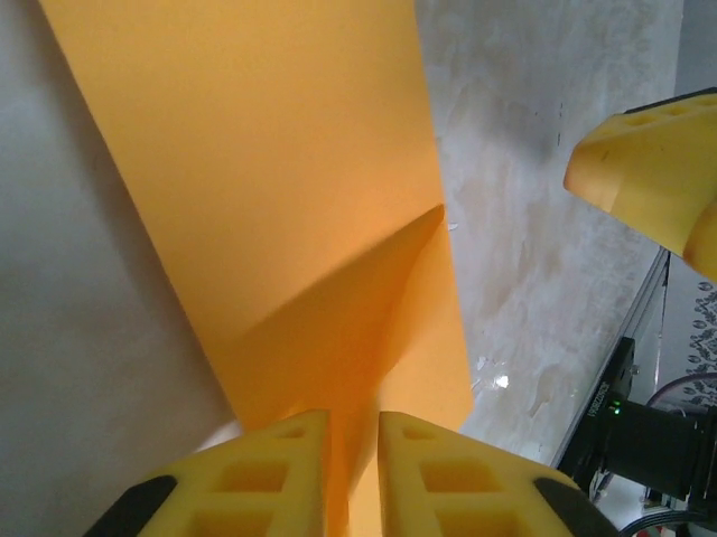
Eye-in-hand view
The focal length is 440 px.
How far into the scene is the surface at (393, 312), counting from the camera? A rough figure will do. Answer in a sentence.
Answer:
The surface at (393, 312) has a depth from the camera of 14 cm.
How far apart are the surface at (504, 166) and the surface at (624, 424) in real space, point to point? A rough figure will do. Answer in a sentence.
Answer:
As the crow flies, the surface at (504, 166) to the surface at (624, 424) is 28 cm.
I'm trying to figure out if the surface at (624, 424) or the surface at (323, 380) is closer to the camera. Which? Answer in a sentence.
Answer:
Looking at the surface at (624, 424) and the surface at (323, 380), what sits nearer the lens is the surface at (323, 380).
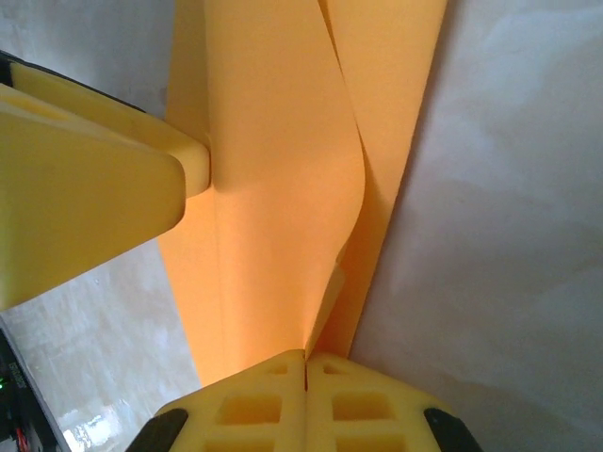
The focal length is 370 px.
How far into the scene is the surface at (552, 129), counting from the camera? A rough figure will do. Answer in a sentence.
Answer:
The surface at (552, 129) has a depth from the camera of 6 cm.
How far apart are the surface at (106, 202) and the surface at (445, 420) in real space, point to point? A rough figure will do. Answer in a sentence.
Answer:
As the crow flies, the surface at (106, 202) to the surface at (445, 420) is 7 cm.
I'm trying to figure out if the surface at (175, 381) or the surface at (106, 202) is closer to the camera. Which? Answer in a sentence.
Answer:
Looking at the surface at (175, 381) and the surface at (106, 202), what sits nearer the lens is the surface at (106, 202).
